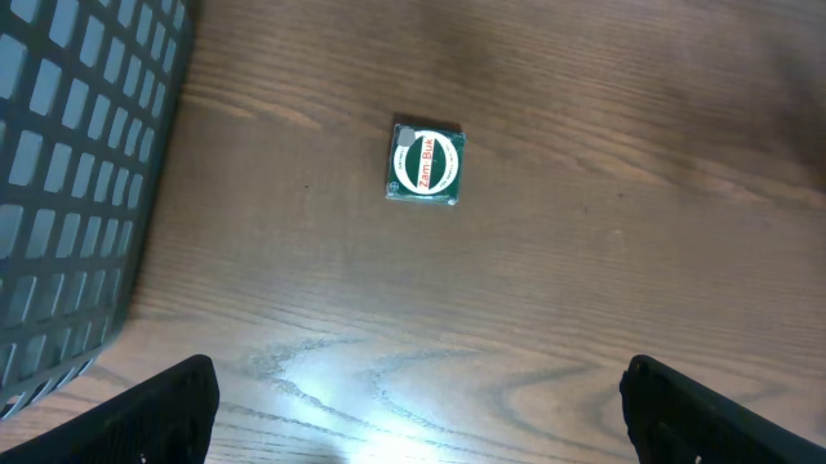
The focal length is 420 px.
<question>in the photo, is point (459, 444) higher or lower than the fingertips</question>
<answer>Lower</answer>
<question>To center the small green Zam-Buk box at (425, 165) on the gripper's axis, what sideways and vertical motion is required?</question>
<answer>Right: 0.7 cm, down: 3.5 cm</answer>
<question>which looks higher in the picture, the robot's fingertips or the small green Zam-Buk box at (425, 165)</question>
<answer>The small green Zam-Buk box at (425, 165)</answer>
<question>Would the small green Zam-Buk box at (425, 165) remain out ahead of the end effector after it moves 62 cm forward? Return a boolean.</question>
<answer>False</answer>
